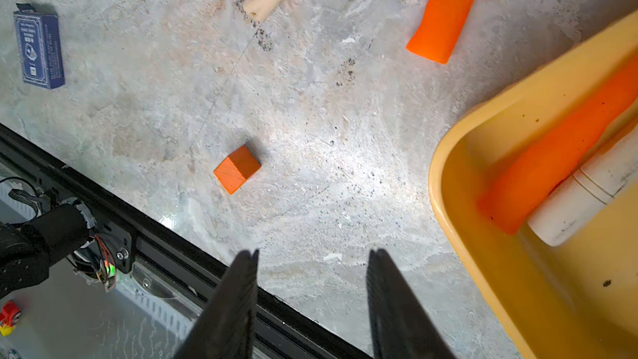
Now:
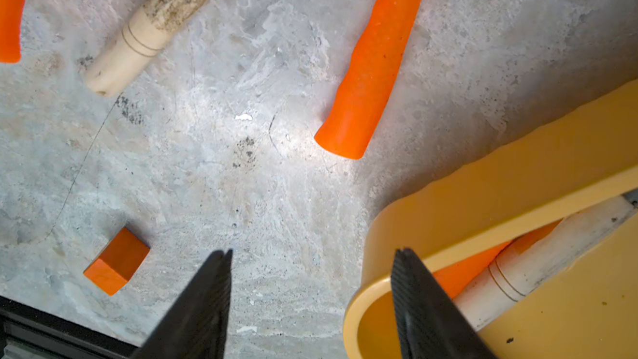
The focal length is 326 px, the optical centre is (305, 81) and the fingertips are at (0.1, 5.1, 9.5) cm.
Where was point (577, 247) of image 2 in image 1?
out of view
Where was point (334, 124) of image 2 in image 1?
[422, 33]
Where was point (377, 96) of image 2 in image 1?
[459, 3]
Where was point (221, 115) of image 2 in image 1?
[331, 40]
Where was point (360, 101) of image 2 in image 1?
[445, 8]
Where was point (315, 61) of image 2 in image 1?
out of view
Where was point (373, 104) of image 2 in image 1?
[456, 11]
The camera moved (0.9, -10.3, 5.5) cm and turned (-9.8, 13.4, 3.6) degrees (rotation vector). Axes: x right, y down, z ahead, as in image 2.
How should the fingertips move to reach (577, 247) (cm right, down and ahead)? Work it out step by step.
Match in image 1: out of view, so can't triangulate
Depth by eye ≈ 18.0 cm
Right of the camera ≈ 15.0 cm
Down from the camera ≈ 8.6 cm
From the fingertips = (right, down, depth) - fingertips = (15.0, 8.6, 18.0) - (0.1, 5.1, 9.5) = (14.9, 3.5, 8.5) cm
Between the fingers? no
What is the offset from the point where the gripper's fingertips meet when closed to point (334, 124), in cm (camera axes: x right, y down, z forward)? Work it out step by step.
Match in image 1: (422, 33)
Lens distortion: small
With the camera's turn undone = (422, 33) rotated by (9.8, -13.4, -3.6) degrees = (339, -27)
Shift in y = -27 - 124 = -151 px
Pixels from centre = -27 - 81 = -108 px
Depth = (focal length * move down - pixels from centre * move ahead) / shift = (326 * (-10.3) - (-108) * 5.5) / (-151) = (-3357.8 - (-594)) / (-151) = -2763.8 / (-151) = 18.3 cm
Right of the camera ≈ 1.6 cm
Down from the camera ≈ 2.2 cm
From the fingertips = (right, down, depth) - fingertips = (1.6, 2.2, 18.3) - (0.1, 5.1, 9.5) = (1.5, -2.9, 8.8) cm
Between the fingers? no
